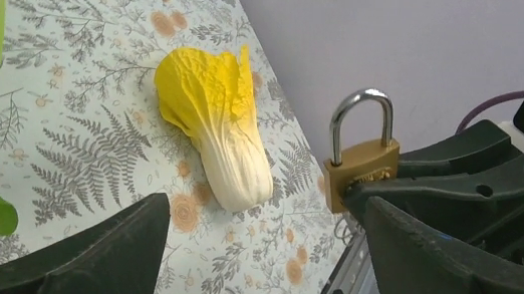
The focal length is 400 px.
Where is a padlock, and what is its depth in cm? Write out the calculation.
Position in the image: (371, 160)
Opposite edges: (332, 150), (399, 150)
Span in the image = 399 - 332 = 67 px
Actual span: about 3.2 cm
Distance from the camera = focal length * actual span / span in the image = 400 * 3.2 / 67 = 19.1 cm
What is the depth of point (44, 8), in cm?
40.0
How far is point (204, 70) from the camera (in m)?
0.444
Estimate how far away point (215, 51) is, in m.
0.620
